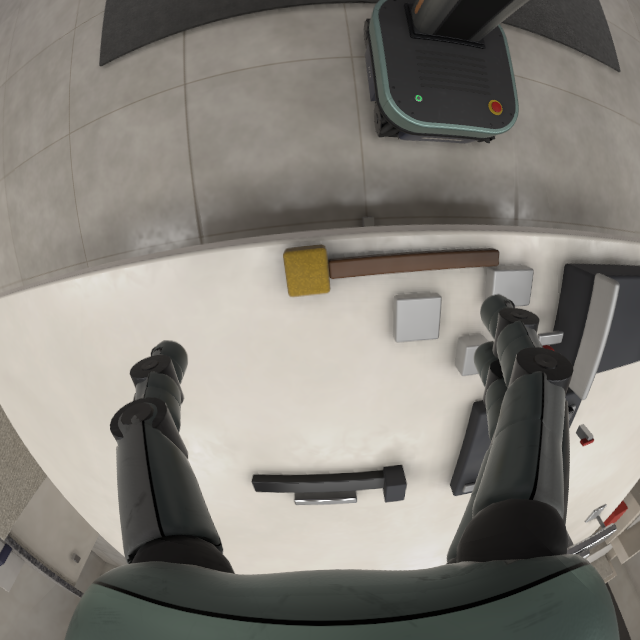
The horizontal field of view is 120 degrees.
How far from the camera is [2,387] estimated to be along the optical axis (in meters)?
0.398

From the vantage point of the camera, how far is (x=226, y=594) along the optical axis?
2.5cm

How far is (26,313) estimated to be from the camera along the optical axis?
324mm

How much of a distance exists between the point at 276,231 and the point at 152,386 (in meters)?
0.987

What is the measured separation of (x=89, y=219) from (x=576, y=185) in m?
2.078

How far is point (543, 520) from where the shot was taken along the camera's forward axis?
0.095 feet

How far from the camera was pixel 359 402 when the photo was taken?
1.189ft

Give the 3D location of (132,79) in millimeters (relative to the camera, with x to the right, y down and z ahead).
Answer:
(-730, -936, 759)

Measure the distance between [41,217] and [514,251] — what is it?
5.705 ft

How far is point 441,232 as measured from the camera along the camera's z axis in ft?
0.921

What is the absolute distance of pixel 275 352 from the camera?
0.336m

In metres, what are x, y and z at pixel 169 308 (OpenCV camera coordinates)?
(-0.171, -0.013, 0.318)

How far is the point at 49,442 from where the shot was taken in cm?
44.9

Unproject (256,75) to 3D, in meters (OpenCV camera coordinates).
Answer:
(-0.217, -0.837, 0.791)

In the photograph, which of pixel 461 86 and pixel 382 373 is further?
pixel 461 86

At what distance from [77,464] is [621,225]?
2215 mm

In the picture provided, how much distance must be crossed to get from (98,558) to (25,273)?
4.654m

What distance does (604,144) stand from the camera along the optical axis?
2.555 feet

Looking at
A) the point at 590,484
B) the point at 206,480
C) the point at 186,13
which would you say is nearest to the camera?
the point at 206,480

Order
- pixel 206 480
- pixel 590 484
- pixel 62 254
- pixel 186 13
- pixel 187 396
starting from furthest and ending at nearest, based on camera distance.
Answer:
pixel 62 254, pixel 186 13, pixel 590 484, pixel 206 480, pixel 187 396

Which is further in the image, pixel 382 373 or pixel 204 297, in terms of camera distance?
pixel 382 373

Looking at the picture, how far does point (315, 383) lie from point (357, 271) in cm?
14.7
